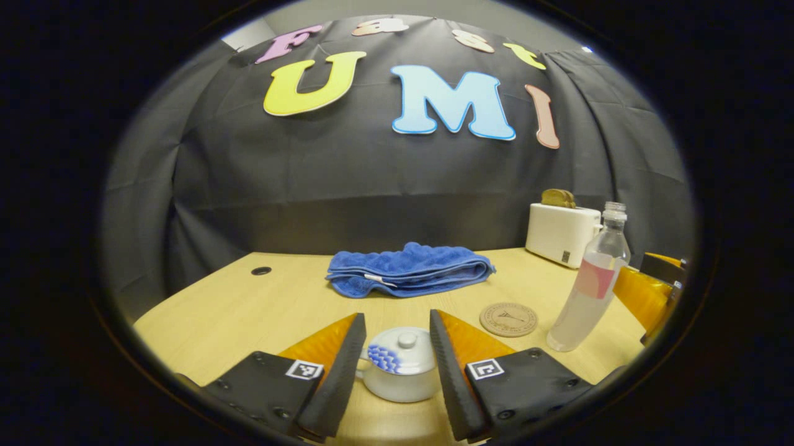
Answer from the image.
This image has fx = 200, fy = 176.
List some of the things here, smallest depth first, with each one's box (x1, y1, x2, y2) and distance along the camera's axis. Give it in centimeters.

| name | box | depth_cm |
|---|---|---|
| white ceramic pot | [357, 327, 439, 403] | 9.8 |
| round cork coaster | [480, 302, 537, 337] | 23.6 |
| blue towel | [326, 242, 496, 298] | 37.4 |
| colorful letter | [391, 65, 515, 140] | 44.5 |

